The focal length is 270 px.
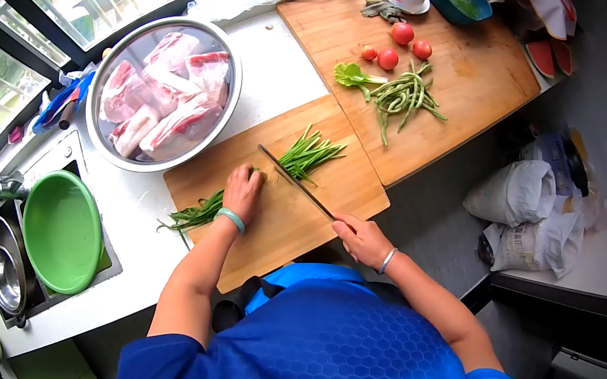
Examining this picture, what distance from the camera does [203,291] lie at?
0.357 m

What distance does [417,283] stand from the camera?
0.376m

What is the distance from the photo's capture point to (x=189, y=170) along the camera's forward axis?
0.579 m

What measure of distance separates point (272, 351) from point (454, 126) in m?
0.730

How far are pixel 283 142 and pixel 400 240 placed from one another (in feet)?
4.504

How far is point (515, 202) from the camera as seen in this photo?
113.8 cm

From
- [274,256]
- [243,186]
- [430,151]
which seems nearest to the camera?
[243,186]

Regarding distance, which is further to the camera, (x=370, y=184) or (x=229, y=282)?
(x=370, y=184)

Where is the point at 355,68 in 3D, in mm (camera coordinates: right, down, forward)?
(129, -295, 613)

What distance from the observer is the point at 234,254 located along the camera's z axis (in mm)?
569

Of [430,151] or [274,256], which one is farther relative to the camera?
[430,151]

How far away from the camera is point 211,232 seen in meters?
0.464

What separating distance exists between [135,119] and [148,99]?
0.230 feet

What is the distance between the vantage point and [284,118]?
60.3 cm

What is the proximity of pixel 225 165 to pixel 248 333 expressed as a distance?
0.417 metres

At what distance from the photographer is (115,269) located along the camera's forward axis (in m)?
0.540

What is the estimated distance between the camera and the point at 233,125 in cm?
60.4

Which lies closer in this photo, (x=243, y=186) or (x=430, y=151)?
(x=243, y=186)

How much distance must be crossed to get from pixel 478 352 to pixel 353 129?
52.5 centimetres

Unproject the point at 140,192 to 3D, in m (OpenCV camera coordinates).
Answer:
(-0.391, 0.006, 0.574)

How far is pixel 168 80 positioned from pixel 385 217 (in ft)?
5.328

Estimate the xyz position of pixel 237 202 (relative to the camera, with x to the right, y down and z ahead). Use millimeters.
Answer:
(-126, 25, 516)

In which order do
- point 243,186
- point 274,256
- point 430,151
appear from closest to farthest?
1. point 243,186
2. point 274,256
3. point 430,151
